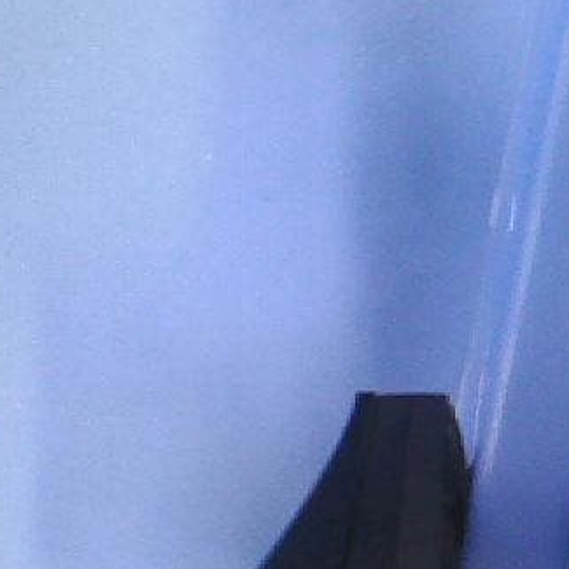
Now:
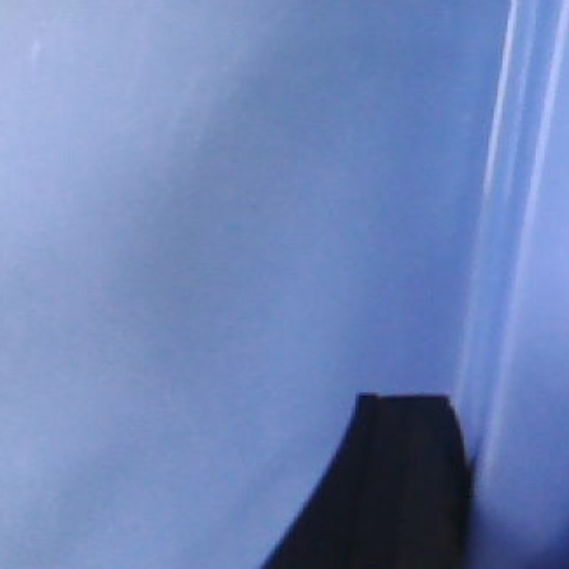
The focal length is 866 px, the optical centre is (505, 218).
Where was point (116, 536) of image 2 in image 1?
out of view
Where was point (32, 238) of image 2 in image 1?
[297, 392]
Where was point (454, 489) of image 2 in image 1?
on the gripper
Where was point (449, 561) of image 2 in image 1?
on the gripper
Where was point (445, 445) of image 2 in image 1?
on the gripper
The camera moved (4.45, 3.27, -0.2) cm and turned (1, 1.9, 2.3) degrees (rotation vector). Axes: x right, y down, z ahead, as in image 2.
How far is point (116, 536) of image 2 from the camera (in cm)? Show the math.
Match in image 1: out of view, so can't triangulate
Estimated depth ~ 16.1 cm
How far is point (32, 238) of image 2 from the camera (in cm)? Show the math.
Match in image 1: (297, 392)
Lens distortion: small
Corrected for the turn = (297, 392) rotated by (-1, -1.9, -2.3) degrees = (273, 418)
Parallax in x = 273 - 32 = 241 px
Pixels from centre = 273 - 505 = -232 px
Depth = (focal length * move right - pixels from centre * move ahead) / parallax = (866 * 4.45 - (-232) * (-0.2)) / 241 = (3853.7 - 46.4) / 241 = 3807.3 / 241 = 15.8 cm
